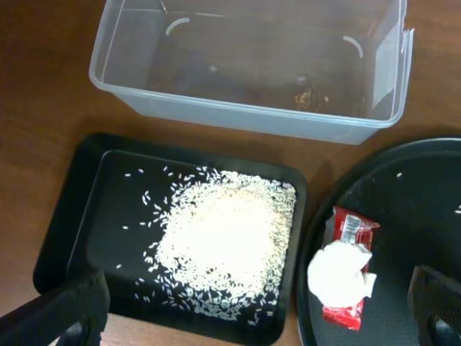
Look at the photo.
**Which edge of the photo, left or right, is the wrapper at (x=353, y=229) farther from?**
Left.

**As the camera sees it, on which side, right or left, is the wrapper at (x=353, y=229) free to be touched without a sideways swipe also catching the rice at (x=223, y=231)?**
Right.

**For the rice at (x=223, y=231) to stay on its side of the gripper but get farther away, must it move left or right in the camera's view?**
Left.

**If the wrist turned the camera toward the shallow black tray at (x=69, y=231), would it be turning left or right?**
Left.

